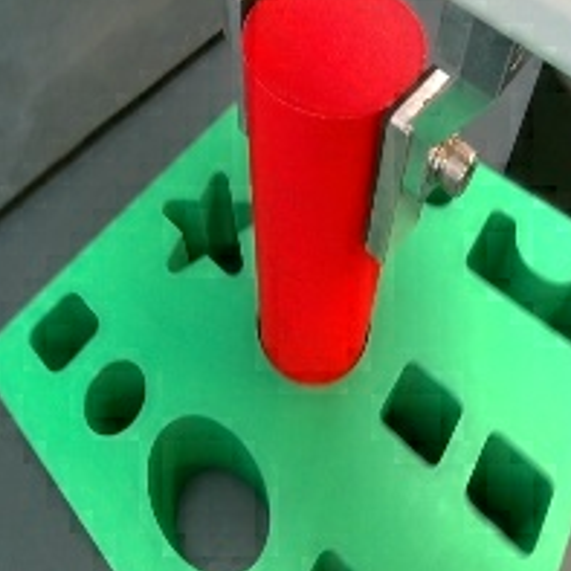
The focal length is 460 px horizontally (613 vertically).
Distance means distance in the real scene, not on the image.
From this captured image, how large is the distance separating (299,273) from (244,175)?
116mm

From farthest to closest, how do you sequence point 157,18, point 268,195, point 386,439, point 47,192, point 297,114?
1. point 157,18
2. point 47,192
3. point 386,439
4. point 268,195
5. point 297,114

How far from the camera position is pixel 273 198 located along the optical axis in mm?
131

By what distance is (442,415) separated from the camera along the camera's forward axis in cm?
20.1

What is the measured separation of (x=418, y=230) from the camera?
228 millimetres

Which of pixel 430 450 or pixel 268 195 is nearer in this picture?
pixel 268 195

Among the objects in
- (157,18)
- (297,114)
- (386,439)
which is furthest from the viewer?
(157,18)

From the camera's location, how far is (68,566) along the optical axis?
0.700 feet

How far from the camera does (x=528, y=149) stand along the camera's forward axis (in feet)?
0.926

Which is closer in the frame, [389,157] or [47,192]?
[389,157]

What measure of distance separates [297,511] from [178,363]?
7.0 centimetres

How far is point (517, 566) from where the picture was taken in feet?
0.524

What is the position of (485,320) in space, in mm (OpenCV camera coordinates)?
(90, 12, 204)

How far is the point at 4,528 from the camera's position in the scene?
0.730 feet

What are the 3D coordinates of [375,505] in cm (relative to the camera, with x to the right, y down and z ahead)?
(3.4, 6.2, 17.2)

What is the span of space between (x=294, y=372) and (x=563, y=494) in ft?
0.352

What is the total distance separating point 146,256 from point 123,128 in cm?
15.6

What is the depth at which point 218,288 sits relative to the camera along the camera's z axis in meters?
0.218

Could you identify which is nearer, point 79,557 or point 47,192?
point 79,557

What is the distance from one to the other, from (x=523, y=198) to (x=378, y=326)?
0.330 feet

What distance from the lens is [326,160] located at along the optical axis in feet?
0.375

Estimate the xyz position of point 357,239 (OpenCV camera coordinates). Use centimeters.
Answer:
(2.2, -1.1, 13.6)

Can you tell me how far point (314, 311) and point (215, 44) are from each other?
0.299m
